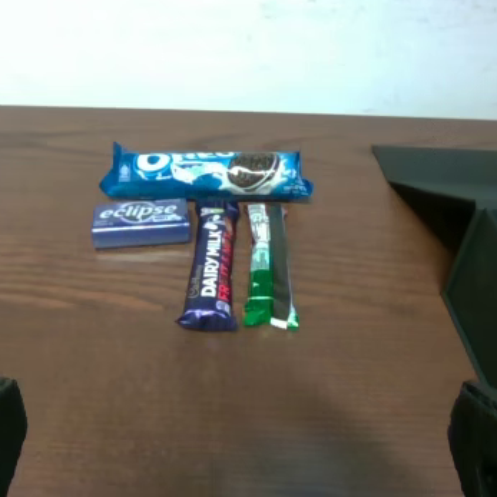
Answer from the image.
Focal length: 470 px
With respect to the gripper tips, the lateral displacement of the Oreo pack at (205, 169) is 2.6 centimetres left.
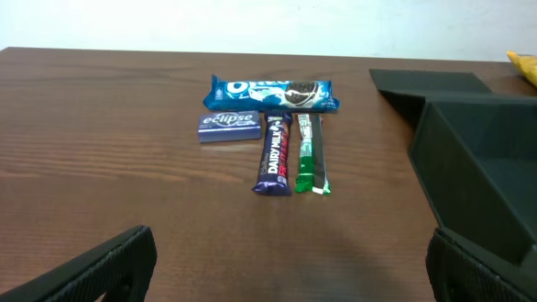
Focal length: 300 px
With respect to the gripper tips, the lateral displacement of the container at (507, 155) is 26.6 centimetres right.
